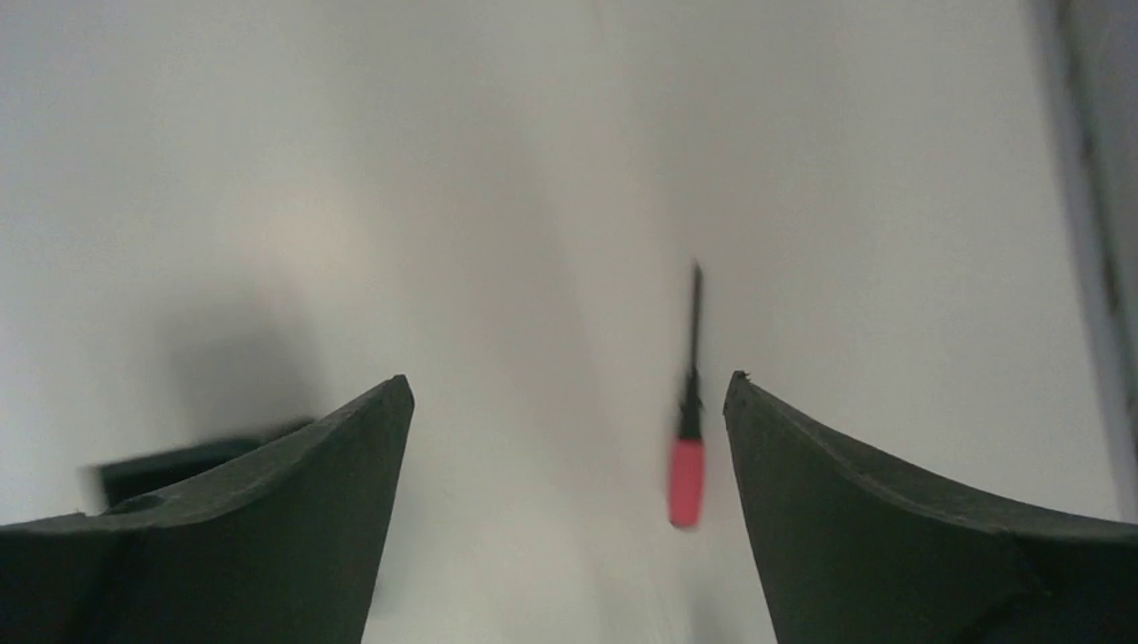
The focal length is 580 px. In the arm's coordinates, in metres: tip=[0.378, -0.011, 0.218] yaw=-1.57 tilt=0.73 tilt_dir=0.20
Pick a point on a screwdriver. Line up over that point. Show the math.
Screwdriver: pixel (686, 450)
Going straight down, the gripper lands at: (629, 291)
Offset right in the picture ≈ 0.037 m
Offset up in the picture ≈ -0.094 m
Picture right, in the arm's axes = (cos(yaw), sin(yaw)) = (cos(-1.57), sin(-1.57)) = (0.001, -1.000)
Picture up, in the arm's axes = (-sin(yaw), cos(yaw)) = (1.000, 0.001)
Move = offset right × picture right + offset up × picture up = 0.037 × (0.001, -1.000) + (-0.094) × (1.000, 0.001) = (-0.094, -0.037) m
Target = tip + move = (0.378, -0.011) + (-0.094, -0.037) = (0.284, -0.048) m
Distance to move = √((-0.094)² + (-0.037)²) = 0.101 m
Lined up already (within 0.02 m)? 0.101 ≥ 0.02, so no
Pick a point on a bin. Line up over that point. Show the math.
Bin: pixel (176, 463)
Going straight down, the gripper lands at: (629, 291)
Offset right in the picture ≈ -0.250 m
Offset up in the picture ≈ -0.096 m
Picture right, in the arm's axes = (cos(yaw), sin(yaw)) = (cos(-1.57), sin(-1.57)) = (0.001, -1.000)
Picture up, in the arm's axes = (-sin(yaw), cos(yaw)) = (1.000, 0.001)
Move = offset right × picture right + offset up × picture up = -0.250 × (0.001, -1.000) + (-0.096) × (1.000, 0.001) = (-0.096, 0.250) m
Target = tip + move = (0.378, -0.011) + (-0.096, 0.250) = (0.282, 0.239) m
Distance to move = √((-0.096)² + 0.250²) = 0.268 m
Lined up already (within 0.02 m)? 0.268 ≥ 0.02, so no
